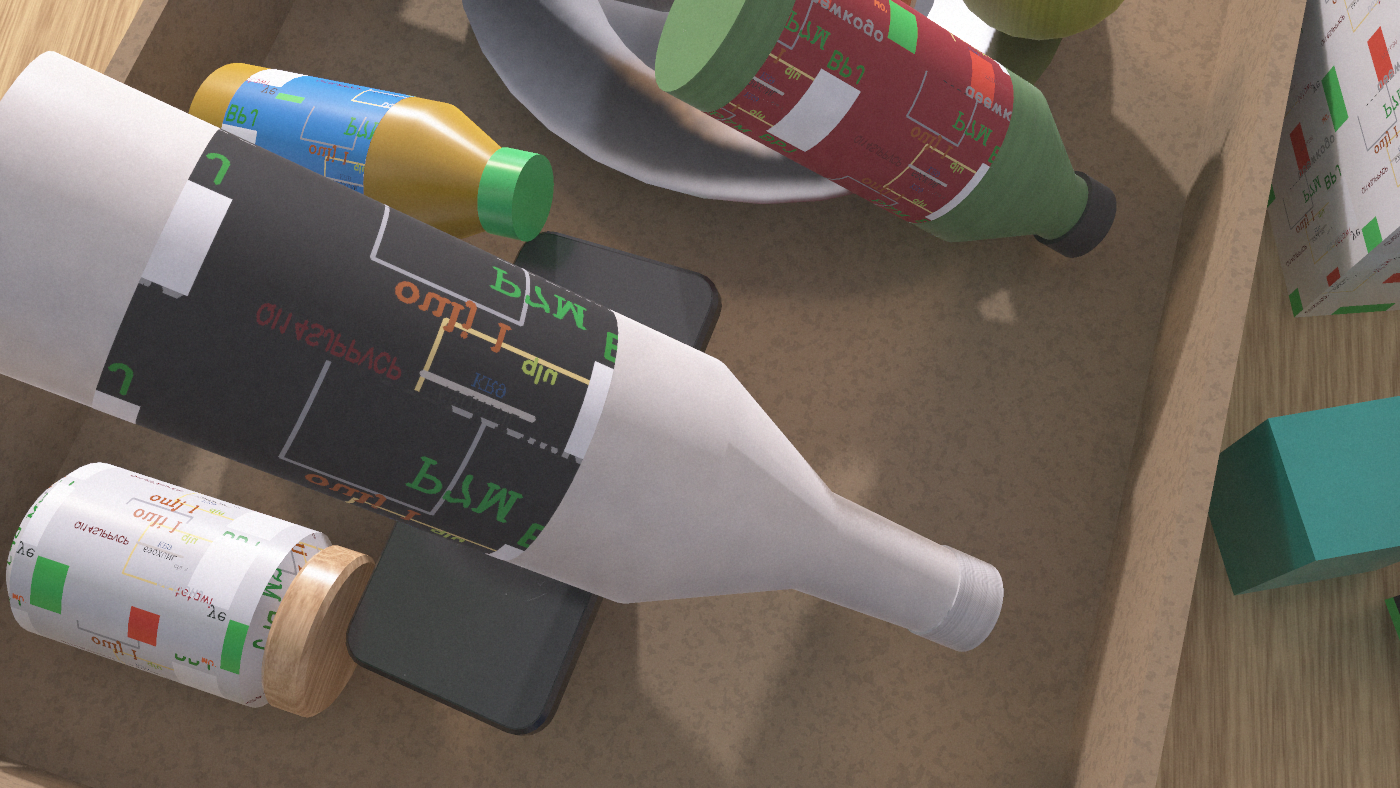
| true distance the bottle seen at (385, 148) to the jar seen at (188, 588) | 155 millimetres |
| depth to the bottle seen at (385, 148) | 409 millimetres |
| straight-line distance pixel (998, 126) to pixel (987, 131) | 5 millimetres |
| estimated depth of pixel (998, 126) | 410 millimetres |
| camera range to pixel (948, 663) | 438 millimetres |
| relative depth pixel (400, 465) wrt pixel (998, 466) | -159 millimetres |
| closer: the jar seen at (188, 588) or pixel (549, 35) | the jar seen at (188, 588) |
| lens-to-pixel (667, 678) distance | 438 millimetres |
